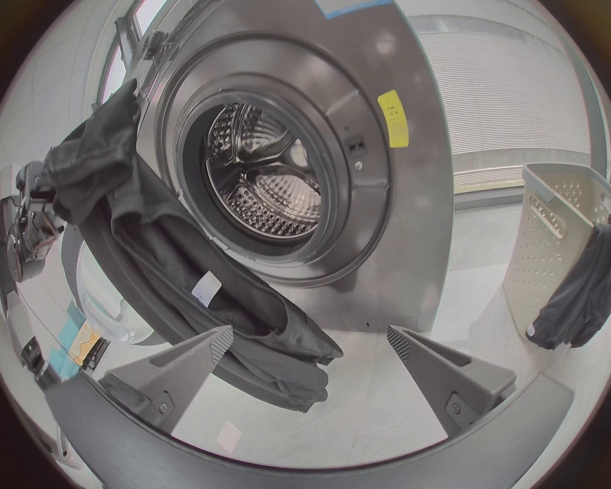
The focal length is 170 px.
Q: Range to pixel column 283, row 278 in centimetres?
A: 37.2 cm.
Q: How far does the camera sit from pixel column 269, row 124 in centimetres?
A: 43.9 cm.
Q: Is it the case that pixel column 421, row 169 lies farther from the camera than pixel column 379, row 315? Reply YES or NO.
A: NO.
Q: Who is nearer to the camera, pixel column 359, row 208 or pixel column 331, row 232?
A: Pixel column 359, row 208.
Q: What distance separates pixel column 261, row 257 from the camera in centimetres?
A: 36.1 cm.
